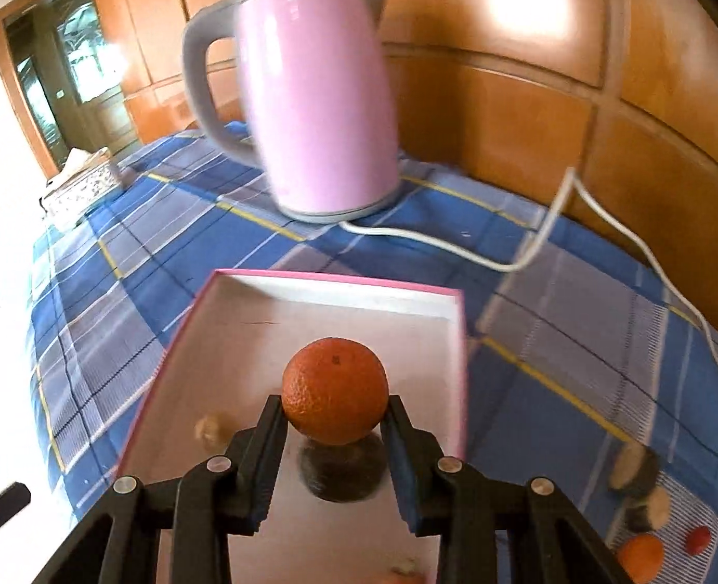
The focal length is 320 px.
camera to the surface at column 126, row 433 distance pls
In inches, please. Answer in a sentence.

I'd estimate 6.9 inches.

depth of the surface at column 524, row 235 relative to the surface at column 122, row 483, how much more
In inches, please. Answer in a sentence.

That's about 9.2 inches.

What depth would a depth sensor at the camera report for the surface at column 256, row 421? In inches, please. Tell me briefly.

Around 7.2 inches.

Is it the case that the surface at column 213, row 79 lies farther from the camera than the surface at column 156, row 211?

yes

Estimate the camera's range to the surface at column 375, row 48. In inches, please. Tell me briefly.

8.5 inches from the camera.

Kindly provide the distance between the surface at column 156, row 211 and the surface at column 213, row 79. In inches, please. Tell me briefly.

Close to 15.8 inches.

